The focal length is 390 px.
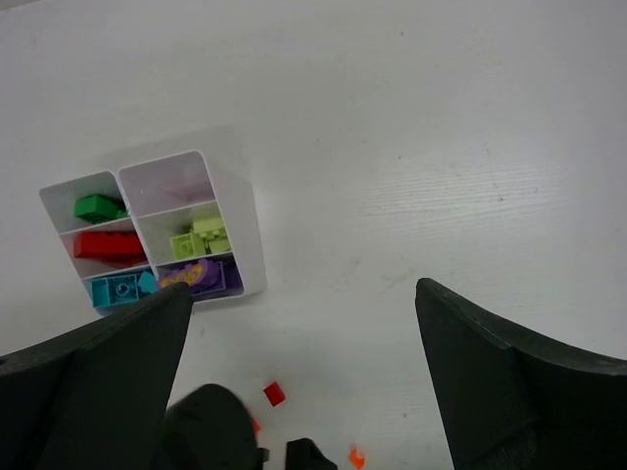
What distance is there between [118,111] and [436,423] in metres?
0.576

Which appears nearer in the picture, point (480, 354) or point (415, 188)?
point (480, 354)

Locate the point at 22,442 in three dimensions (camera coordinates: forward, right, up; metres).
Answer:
(0.065, -0.049, -0.035)

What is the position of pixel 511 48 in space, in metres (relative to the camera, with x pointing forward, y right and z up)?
(0.446, 0.228, 0.215)

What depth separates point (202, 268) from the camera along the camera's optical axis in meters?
0.398

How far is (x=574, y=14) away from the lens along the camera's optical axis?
1.429ft

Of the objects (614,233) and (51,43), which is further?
(51,43)

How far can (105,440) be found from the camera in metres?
0.089

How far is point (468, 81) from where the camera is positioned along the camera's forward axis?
1.488ft

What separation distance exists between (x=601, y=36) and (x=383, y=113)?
0.817 feet

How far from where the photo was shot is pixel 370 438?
446 mm

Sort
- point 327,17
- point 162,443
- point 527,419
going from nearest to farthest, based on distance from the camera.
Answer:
point 527,419 < point 162,443 < point 327,17

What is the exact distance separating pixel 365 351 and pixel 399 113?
0.936 feet

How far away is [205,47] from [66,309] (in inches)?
16.08

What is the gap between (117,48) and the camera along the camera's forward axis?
557 mm

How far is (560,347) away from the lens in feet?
0.266

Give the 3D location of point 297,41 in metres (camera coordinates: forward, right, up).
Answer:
(0.501, -0.020, 0.249)

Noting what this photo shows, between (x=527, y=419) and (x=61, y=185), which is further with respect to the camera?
(x=61, y=185)

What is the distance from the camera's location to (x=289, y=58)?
0.502 metres

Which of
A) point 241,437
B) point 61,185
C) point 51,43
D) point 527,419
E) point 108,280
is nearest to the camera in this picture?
point 527,419

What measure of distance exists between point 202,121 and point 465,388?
1.635 ft

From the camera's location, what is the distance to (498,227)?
0.435 metres

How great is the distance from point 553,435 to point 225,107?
51.9 cm
